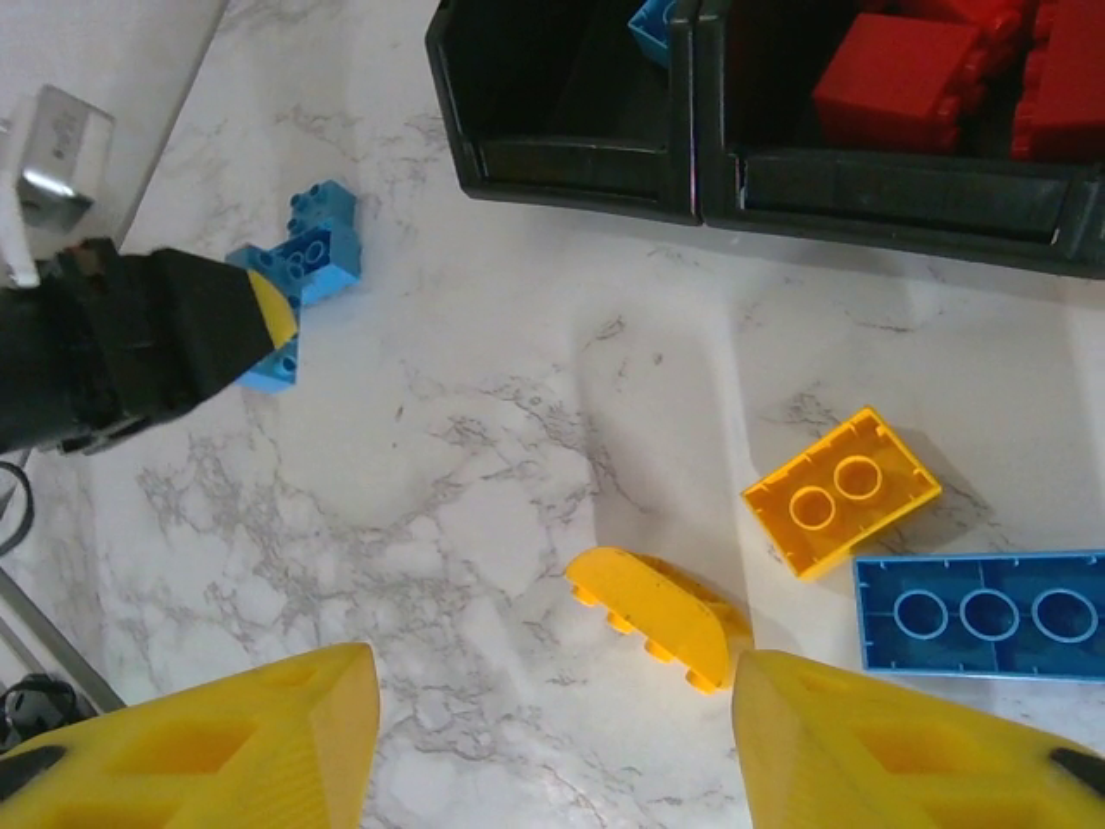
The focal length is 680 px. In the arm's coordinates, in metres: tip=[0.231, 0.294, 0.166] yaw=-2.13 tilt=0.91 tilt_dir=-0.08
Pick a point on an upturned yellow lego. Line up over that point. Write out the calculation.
Upturned yellow lego: pixel (843, 487)
Where the gripper would land: (799, 673)
Offset right in the image ~ 0.023 m
Offset up in the image ~ 0.052 m
Image right, in the arm's axes = (cos(yaw), sin(yaw)) = (cos(-2.13), sin(-2.13)) = (-0.531, -0.848)
Image up, in the arm's axes = (-sin(yaw), cos(yaw)) = (0.848, -0.531)
Move = offset right * image right + offset up * image up = 0.023 * (-0.531, -0.848) + 0.052 * (0.848, -0.531) = (0.032, -0.047) m
Goal = tip + move = (0.231, 0.294) + (0.032, -0.047) = (0.263, 0.247) m
Length of the move = sqrt(0.032**2 + (-0.047)**2) = 0.057 m
Lined up before moving (within 0.02 m)? 0.057 >= 0.02, so no
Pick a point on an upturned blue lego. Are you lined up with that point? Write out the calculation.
Upturned blue lego: pixel (976, 612)
Where the gripper would land: (799, 673)
Offset right in the image ~ 0.052 m
Offset up in the image ~ 0.016 m
Image right, in the arm's axes = (cos(yaw), sin(yaw)) = (cos(-2.13), sin(-2.13)) = (-0.531, -0.848)
Image up, in the arm's axes = (-sin(yaw), cos(yaw)) = (0.848, -0.531)
Move = offset right * image right + offset up * image up = 0.052 * (-0.531, -0.848) + 0.016 * (0.848, -0.531) = (-0.014, -0.053) m
Goal = tip + move = (0.231, 0.294) + (-0.014, -0.053) = (0.217, 0.241) m
Length of the move = sqrt((-0.014)**2 + (-0.053)**2) = 0.055 m
Lined up (within 0.02 m)? 0.055 >= 0.02, so no
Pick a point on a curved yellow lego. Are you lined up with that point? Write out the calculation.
Curved yellow lego: pixel (658, 612)
Where the gripper would land: (799, 673)
Offset right in the image ~ -0.034 m
Offset up in the image ~ 0.018 m
Image right, in the arm's axes = (cos(yaw), sin(yaw)) = (cos(-2.13), sin(-2.13)) = (-0.531, -0.848)
Image up, in the arm's axes = (-sin(yaw), cos(yaw)) = (0.848, -0.531)
Move = offset right * image right + offset up * image up = -0.034 * (-0.531, -0.848) + 0.018 * (0.848, -0.531) = (0.033, 0.019) m
Goal = tip + move = (0.231, 0.294) + (0.033, 0.019) = (0.264, 0.313) m
Length of the move = sqrt(0.033**2 + 0.019**2) = 0.038 m
Lined up (within 0.02 m)? 0.038 >= 0.02, so no
